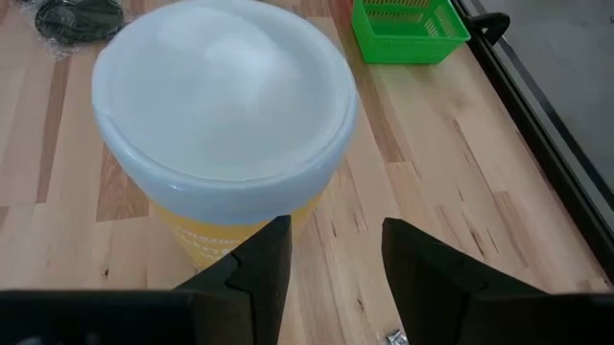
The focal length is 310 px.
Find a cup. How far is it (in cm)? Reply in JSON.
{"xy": [225, 105], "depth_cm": 12.1}
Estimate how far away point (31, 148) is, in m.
0.314
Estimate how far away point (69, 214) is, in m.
0.291
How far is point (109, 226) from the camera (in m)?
0.292
